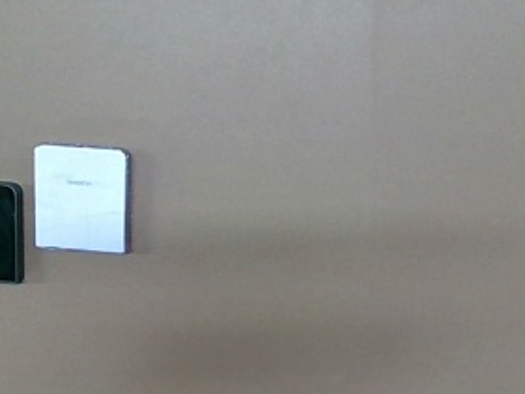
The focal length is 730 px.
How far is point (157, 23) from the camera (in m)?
0.561
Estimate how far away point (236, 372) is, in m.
0.629
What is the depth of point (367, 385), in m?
0.631
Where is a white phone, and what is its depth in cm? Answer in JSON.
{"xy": [81, 182], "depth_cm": 58.1}
